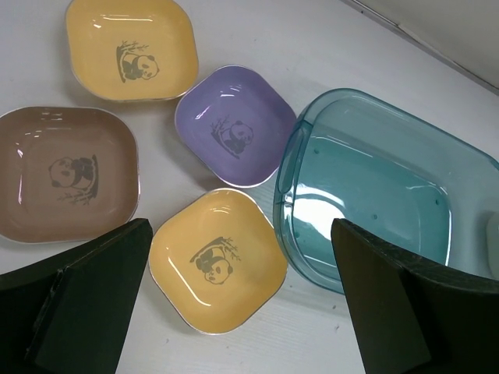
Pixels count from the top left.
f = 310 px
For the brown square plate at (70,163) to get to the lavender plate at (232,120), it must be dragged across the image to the right.
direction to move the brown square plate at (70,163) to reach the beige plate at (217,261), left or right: right
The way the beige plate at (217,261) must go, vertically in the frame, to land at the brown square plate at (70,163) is up.
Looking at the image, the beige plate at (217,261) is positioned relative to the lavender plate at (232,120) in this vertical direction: down.
